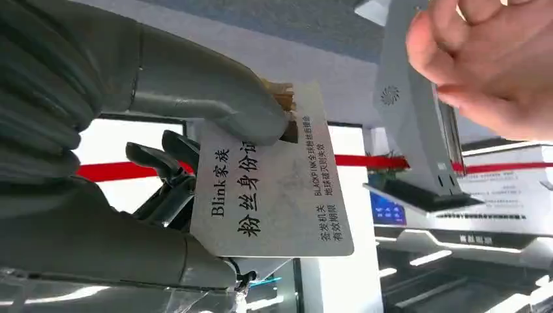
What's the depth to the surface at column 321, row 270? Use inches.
about 130.9 in
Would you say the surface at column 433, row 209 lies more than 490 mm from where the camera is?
yep
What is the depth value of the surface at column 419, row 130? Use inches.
about 46.6 in
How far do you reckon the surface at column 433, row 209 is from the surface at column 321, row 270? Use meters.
about 2.566 m
